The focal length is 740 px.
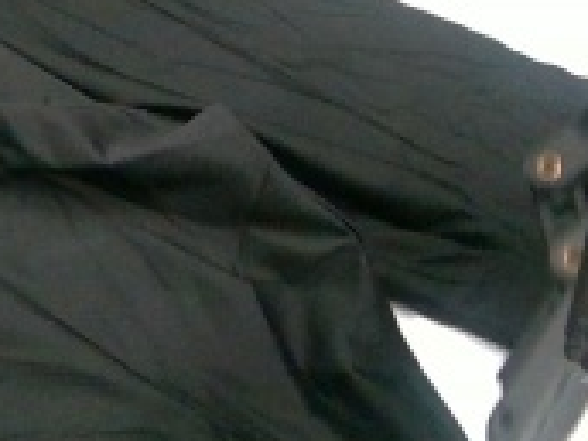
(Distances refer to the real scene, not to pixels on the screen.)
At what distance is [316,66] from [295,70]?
1.2 cm

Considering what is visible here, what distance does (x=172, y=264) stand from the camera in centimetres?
22.4

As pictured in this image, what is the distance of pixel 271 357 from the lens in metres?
0.217

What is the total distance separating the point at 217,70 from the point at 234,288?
105 millimetres

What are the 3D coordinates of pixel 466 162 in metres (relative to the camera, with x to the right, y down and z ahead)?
(0.067, -0.024, 0.317)

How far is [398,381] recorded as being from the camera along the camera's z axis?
0.220 metres

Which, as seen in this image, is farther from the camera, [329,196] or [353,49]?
[353,49]

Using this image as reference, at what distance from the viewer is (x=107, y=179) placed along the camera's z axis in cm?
23.1

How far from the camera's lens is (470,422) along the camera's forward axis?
0.230 m

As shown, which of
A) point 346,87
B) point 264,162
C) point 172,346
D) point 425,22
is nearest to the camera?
point 172,346

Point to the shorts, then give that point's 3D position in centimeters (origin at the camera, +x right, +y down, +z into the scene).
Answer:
[15, 97], at (-9.7, -4.3, 24.5)

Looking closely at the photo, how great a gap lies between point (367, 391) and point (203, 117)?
0.099 metres

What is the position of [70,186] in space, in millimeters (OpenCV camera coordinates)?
(-71, -11, 229)

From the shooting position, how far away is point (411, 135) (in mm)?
319

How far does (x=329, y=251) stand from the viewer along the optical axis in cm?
24.9

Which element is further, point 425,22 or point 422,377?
point 425,22

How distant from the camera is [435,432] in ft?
0.690

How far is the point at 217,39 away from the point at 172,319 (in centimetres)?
14.8
